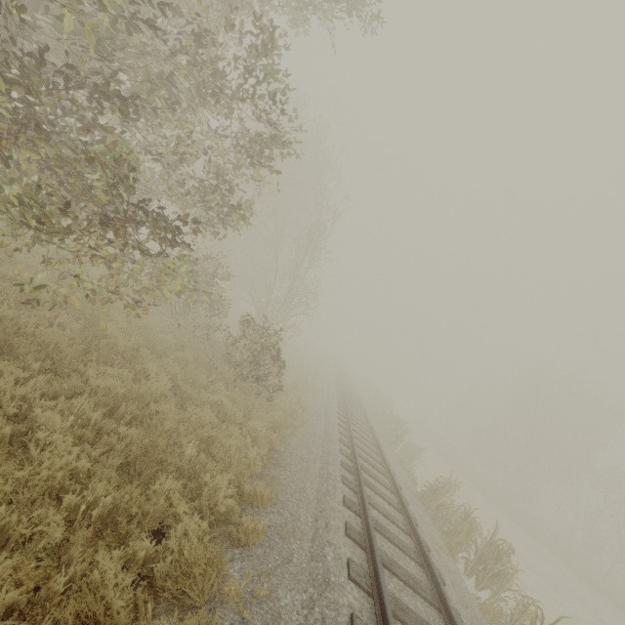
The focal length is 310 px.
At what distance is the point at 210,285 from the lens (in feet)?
38.8

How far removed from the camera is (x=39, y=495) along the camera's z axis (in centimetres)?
343

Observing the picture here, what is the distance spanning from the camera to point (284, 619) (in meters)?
3.46

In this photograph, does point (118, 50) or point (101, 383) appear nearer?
point (101, 383)

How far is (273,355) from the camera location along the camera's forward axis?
32.4ft

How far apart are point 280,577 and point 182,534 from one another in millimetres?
1362

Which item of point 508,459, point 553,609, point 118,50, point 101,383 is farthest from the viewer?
point 508,459

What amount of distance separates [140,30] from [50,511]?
6425 mm

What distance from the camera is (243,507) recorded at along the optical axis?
5031 mm

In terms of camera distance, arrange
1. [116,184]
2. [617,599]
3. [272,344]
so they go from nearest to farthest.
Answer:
[116,184]
[272,344]
[617,599]

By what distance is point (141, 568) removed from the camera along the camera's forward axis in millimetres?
3520

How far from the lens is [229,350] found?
33.4 feet

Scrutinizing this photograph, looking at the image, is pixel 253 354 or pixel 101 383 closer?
pixel 101 383

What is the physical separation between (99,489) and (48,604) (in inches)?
37.6

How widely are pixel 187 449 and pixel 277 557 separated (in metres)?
2.24

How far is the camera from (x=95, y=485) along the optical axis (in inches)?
144

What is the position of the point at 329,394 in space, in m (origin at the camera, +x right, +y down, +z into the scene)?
(1.00, 4.75, 18.20)

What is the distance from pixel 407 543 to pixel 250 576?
4798 mm

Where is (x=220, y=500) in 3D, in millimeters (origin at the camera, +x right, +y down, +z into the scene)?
(-1350, 2749, 4570)

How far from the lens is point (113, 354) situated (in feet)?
21.8

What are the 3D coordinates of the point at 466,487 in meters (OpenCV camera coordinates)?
(13.13, 14.96, 26.67)
